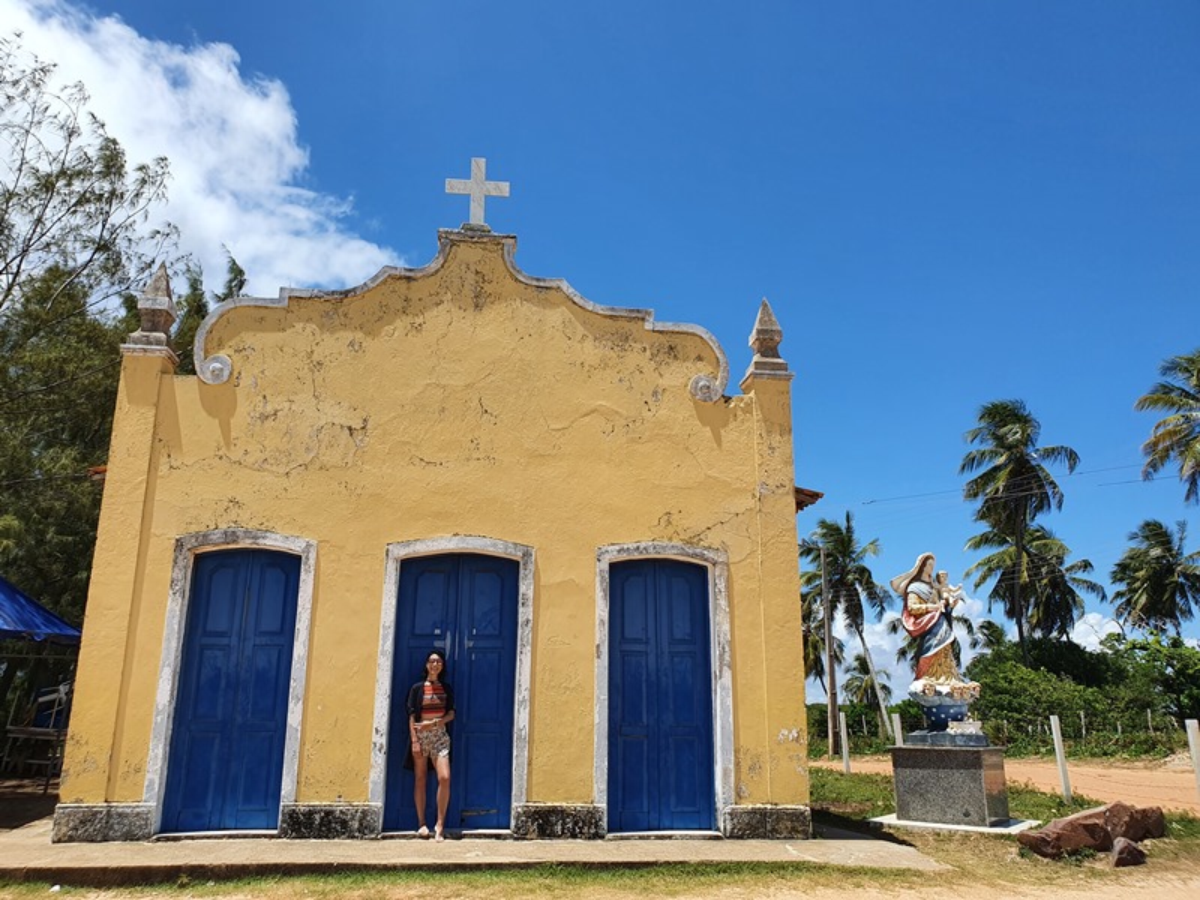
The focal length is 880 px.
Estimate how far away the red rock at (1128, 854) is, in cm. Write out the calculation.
Edges: (1110, 853), (1146, 853)
Physical size ≈ 29.4 cm
Apparent size = 1146 - 1110 = 36 px
Depth = focal length * physical size / apparent size = 880 * 29.4 / 36 = 718.7 cm
